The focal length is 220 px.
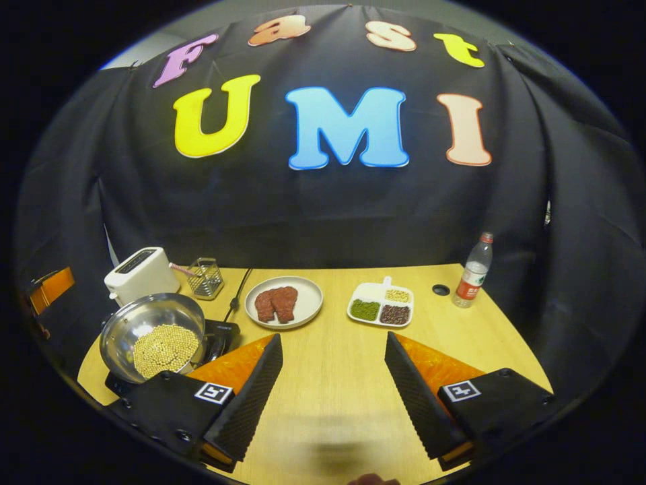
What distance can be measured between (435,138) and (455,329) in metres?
0.600

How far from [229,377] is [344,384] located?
0.325 metres

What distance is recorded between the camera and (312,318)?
497 millimetres

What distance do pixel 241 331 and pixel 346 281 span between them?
34.4cm

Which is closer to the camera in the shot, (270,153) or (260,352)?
(260,352)

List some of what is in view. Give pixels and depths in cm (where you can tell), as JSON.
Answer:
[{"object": "divided dish", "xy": [381, 305], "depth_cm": 49.8}, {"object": "wire basket", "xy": [206, 277]}, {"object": "plastic bottle", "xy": [474, 272], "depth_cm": 41.8}, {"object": "white toaster", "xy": [141, 274]}, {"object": "round plate", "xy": [283, 302], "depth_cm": 52.7}, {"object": "black induction cooktop", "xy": [223, 333], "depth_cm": 37.3}]

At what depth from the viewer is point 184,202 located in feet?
2.057

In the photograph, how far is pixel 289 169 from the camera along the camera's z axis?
22.91 inches

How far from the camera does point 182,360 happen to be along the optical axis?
265mm

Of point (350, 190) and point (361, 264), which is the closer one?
point (350, 190)

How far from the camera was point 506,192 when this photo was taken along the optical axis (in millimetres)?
532

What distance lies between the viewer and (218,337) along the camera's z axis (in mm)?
360

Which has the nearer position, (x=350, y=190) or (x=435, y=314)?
(x=435, y=314)

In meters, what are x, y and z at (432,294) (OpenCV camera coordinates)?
(0.305, 0.165, 0.532)

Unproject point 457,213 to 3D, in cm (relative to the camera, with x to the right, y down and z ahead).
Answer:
(43.9, -11.0, 60.2)

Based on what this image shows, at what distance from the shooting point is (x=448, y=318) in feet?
1.417

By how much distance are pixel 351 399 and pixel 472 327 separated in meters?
0.333

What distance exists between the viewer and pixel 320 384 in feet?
1.036
